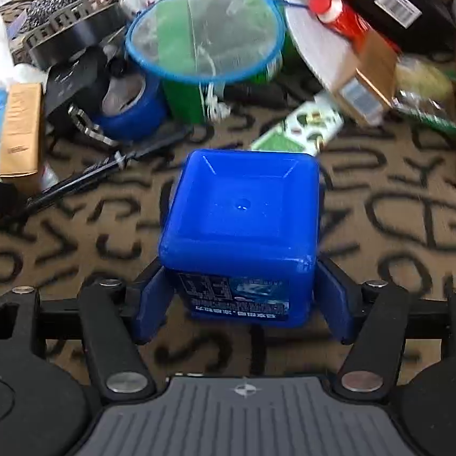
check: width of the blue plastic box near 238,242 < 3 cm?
No
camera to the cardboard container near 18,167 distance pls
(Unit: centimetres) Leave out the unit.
20.6
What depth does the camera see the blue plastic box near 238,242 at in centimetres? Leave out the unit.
11.8
